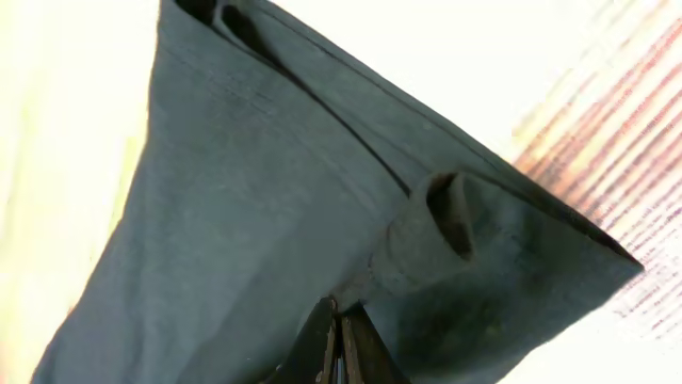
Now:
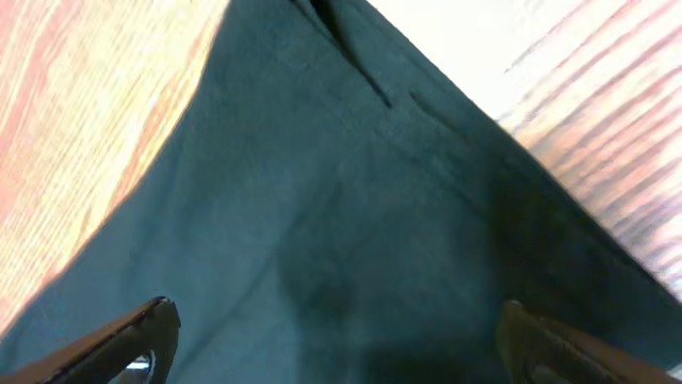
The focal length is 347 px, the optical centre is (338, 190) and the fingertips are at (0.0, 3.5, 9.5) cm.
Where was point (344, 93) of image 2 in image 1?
[273, 94]
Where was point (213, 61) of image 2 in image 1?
[154, 88]
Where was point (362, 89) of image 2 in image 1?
[287, 86]
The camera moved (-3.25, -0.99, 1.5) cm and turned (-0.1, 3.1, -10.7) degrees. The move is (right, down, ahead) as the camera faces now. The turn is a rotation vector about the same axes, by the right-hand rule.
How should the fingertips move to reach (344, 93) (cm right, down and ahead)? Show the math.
Same point in image 1: (273, 94)
Lens distortion: small
Corrected for the turn = (273, 94) rotated by (0.1, -3.1, 10.7) degrees = (273, 80)
Disparity in x = 273 - 344 = -71 px
Pixels from centre = 273 - 338 = -65 px
Depth = (focal length * move right - pixels from centre * move ahead) / disparity = (347 * (-3.25) - (-65) * 1.5) / (-71) = (-1127.75 - (-97.5)) / (-71) = -1030.25 / (-71) = 14.5 cm
Right of the camera = (x - centre x) * depth / focal length = (344 - 338) * 14.5 / 347 = 0.3 cm
Down from the camera = (y - centre y) * depth / focal length = (93 - 190) * 14.5 / 347 = -4.1 cm
From the fingertips = (right, down, depth) - fingertips = (0.3, -4.1, 14.5) - (0.0, 3.5, 9.5) = (0.3, -7.6, 5.0) cm
Between the fingers? no
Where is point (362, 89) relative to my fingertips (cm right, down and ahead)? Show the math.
Same point in image 1: (287, 86)
Lens distortion: small
Corrected for the turn = (287, 86) rotated by (0.1, -3.1, 10.7) degrees = (288, 75)
Disparity in x = 288 - 362 = -74 px
Pixels from centre = 288 - 338 = -50 px
Depth = (focal length * move right - pixels from centre * move ahead) / disparity = (347 * (-3.25) - (-50) * 1.5) / (-74) = (-1127.75 - (-75)) / (-74) = -1052.75 / (-74) = 14.2 cm
Right of the camera = (x - centre x) * depth / focal length = (362 - 338) * 14.2 / 347 = 1.0 cm
Down from the camera = (y - centre y) * depth / focal length = (89 - 190) * 14.2 / 347 = -4.1 cm
From the fingertips = (right, down, depth) - fingertips = (1.0, -4.1, 14.2) - (0.0, 3.5, 9.5) = (1.0, -7.6, 4.7) cm
Between the fingers? no
